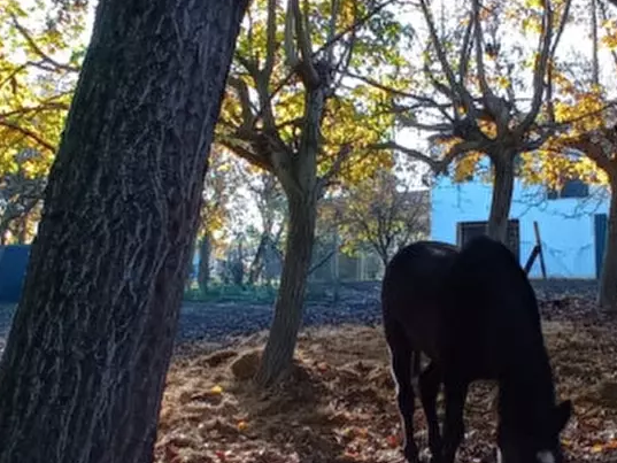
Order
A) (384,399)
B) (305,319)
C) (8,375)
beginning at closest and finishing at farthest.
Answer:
(8,375), (384,399), (305,319)

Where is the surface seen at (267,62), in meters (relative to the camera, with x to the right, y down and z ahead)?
(-0.44, -1.79, 8.29)

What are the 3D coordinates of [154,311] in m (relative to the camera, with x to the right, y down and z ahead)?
(-0.42, 0.22, 2.12)

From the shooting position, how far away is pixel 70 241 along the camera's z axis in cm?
209

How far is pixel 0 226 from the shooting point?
59.8ft

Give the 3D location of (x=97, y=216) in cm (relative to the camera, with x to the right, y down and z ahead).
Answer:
(-57, -4, 208)

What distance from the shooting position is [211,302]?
935 inches

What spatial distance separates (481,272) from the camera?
4977 millimetres

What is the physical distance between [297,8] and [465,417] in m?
4.20

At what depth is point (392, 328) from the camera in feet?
20.6

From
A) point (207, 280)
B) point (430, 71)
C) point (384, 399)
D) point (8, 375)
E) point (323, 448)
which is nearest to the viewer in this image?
point (8, 375)

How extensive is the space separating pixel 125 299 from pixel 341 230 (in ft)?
82.4

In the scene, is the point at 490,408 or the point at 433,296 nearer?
the point at 433,296

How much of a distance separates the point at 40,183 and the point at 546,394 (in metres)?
16.5

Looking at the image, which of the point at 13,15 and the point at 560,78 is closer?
the point at 13,15

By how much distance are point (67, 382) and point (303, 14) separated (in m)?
6.77

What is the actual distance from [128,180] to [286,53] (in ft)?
21.6

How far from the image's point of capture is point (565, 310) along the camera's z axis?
13.8 m

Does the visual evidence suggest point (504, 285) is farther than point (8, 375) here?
Yes

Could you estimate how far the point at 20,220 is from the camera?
2496cm

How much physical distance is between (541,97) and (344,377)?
4.31 metres

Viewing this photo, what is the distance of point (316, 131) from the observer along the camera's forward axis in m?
8.45

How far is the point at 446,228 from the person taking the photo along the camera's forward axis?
1341 inches
